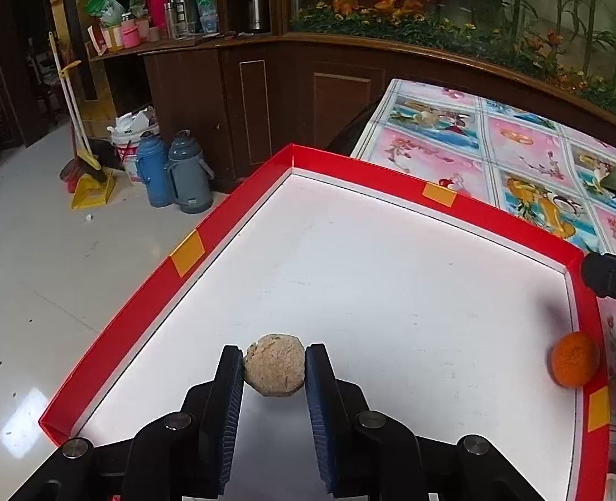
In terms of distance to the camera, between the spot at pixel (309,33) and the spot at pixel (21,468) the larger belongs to the spot at pixel (309,33).
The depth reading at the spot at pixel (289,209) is 0.255 m.
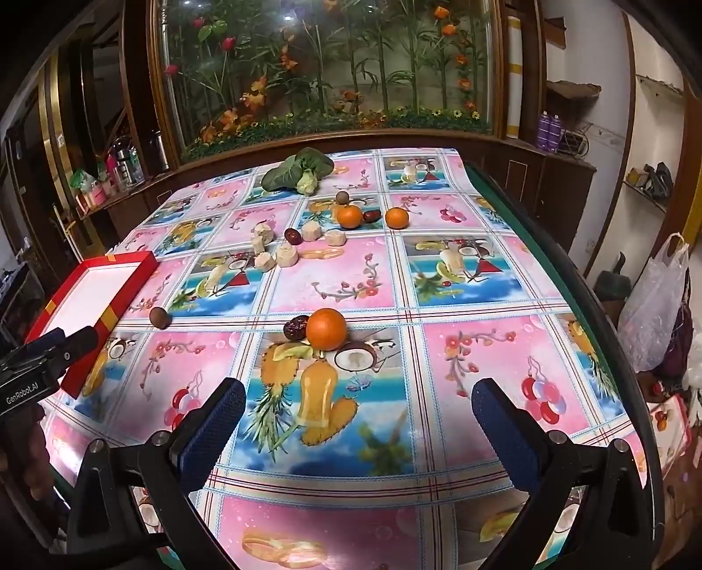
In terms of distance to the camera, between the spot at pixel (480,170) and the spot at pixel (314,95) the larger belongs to the spot at pixel (314,95).
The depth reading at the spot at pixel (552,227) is 1.203 m.
